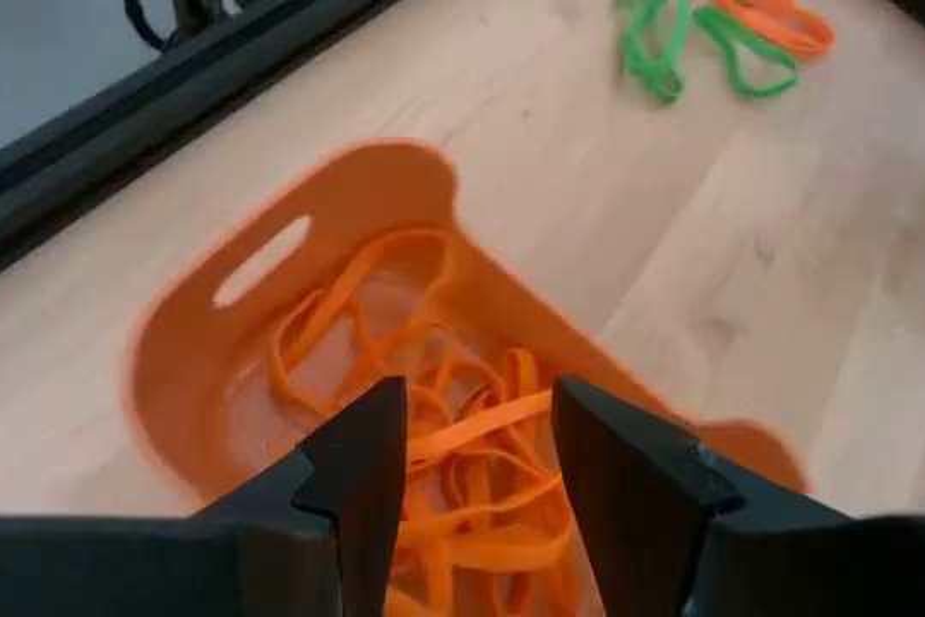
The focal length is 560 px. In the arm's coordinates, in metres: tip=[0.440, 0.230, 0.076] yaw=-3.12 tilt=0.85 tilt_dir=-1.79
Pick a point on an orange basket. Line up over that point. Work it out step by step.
Orange basket: pixel (209, 420)
Going straight down, the gripper lands at: (421, 460)
Error right in the picture ~ -0.057 m
Error up in the picture ~ 0.009 m
Picture right, in the arm's axes = (cos(yaw), sin(yaw)) = (cos(-3.12), sin(-3.12)) = (-1.000, -0.022)
Picture up, in the arm's axes = (-sin(yaw), cos(yaw)) = (0.022, -1.000)
Move = error right * picture right + error up * picture up = -0.057 * (-1.000, -0.022) + 0.009 * (0.022, -1.000) = (0.057, -0.008) m
Goal = tip + move = (0.440, 0.230) + (0.057, -0.008) = (0.497, 0.222) m
Distance to move = sqrt(0.057**2 + (-0.008)**2) = 0.058 m
Lined up already (within 0.02 m)? 0.058 >= 0.02, so no
